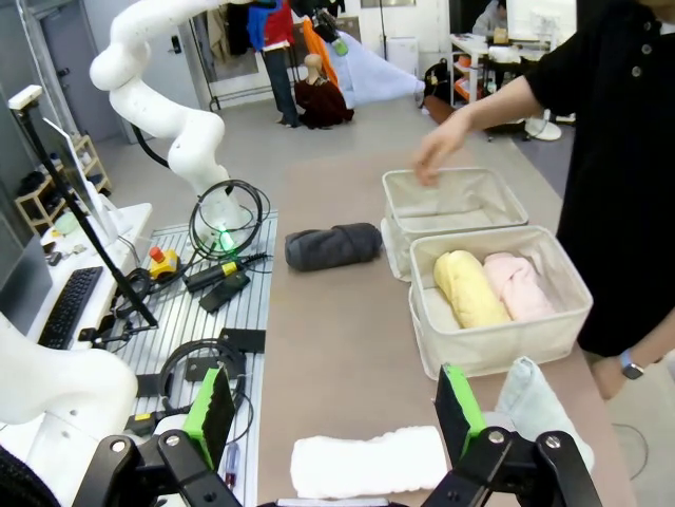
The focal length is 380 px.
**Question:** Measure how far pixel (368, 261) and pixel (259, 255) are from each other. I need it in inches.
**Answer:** ~15.7 inches.

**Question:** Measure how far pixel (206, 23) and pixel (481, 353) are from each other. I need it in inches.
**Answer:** ~180.1 inches.

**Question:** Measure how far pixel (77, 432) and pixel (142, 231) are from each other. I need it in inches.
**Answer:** ~41.4 inches.

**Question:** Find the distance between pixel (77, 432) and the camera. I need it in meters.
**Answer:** ~0.355 meters.

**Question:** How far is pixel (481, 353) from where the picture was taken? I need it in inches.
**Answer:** ~22.0 inches.

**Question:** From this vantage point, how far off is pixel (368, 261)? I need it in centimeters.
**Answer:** ~84.9 centimeters.

